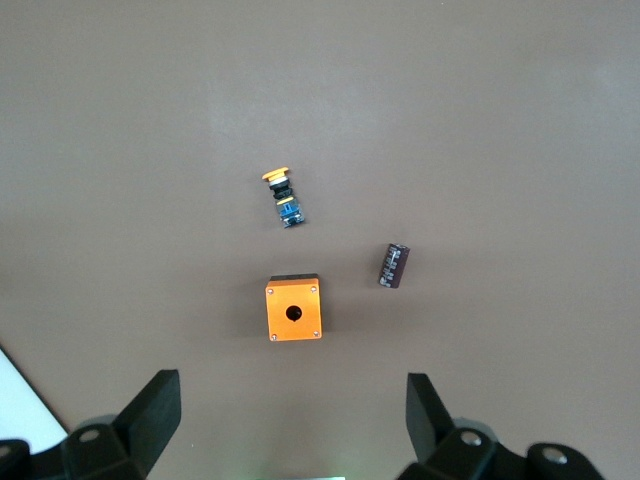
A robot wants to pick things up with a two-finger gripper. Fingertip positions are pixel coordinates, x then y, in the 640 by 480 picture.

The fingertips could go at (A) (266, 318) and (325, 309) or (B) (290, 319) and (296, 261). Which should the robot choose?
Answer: A

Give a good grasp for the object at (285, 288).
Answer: [[263, 307], [326, 303]]

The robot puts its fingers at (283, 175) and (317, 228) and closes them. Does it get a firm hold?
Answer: No

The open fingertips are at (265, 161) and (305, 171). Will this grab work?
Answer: No

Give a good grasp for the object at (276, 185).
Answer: [[270, 203], [301, 191]]

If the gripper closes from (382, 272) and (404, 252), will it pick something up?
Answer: No

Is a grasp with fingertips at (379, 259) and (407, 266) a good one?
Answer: Yes

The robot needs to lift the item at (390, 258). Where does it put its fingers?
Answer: [[377, 259], [408, 268]]

